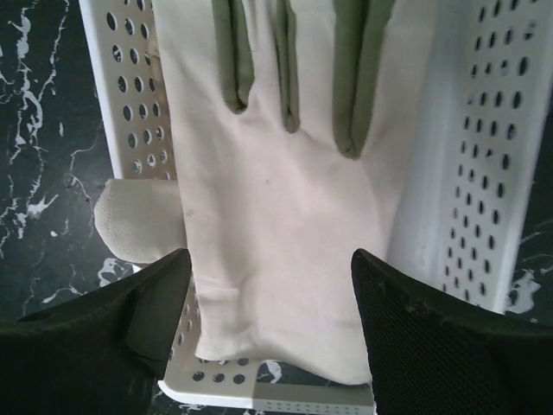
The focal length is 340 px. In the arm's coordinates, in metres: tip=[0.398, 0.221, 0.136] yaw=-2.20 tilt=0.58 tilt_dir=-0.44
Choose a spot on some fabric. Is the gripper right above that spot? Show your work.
Fabric: at (279, 209)
Going straight down, the gripper lands at: (286, 212)
Gap right in the picture ~ -0.005 m
Gap up in the picture ~ 0.001 m
Picture right, in the arm's axes = (cos(yaw), sin(yaw)) = (cos(-2.20), sin(-2.20)) = (-0.589, -0.808)
Picture up, in the arm's axes = (-sin(yaw), cos(yaw)) = (0.808, -0.589)
Move = gap right * picture right + gap up * picture up = -0.005 * (-0.589, -0.808) + 0.001 * (0.808, -0.589) = (0.004, 0.003) m
Goal = tip + move = (0.398, 0.221) + (0.004, 0.003) = (0.402, 0.224) m
Length of the move = sqrt(0.004**2 + 0.003**2) = 0.005 m
Lined up (within 0.02 m)? 0.005 < 0.02, so yes
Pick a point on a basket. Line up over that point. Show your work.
Basket: at (482, 111)
Going straight down, the gripper lands at: (286, 212)
Gap right in the picture ~ 0.109 m
Gap up in the picture ~ 0.061 m
Picture right, in the arm's axes = (cos(yaw), sin(yaw)) = (cos(-2.20), sin(-2.20)) = (-0.589, -0.808)
Picture up, in the arm's axes = (-sin(yaw), cos(yaw)) = (0.808, -0.589)
Move = gap right * picture right + gap up * picture up = 0.109 * (-0.589, -0.808) + 0.061 * (0.808, -0.589) = (-0.015, -0.124) m
Goal = tip + move = (0.398, 0.221) + (-0.015, -0.124) = (0.383, 0.097) m
Length of the move = sqrt((-0.015)**2 + (-0.124)**2) = 0.125 m
Lined up to begin with (within 0.02 m)? 0.125 >= 0.02, so no
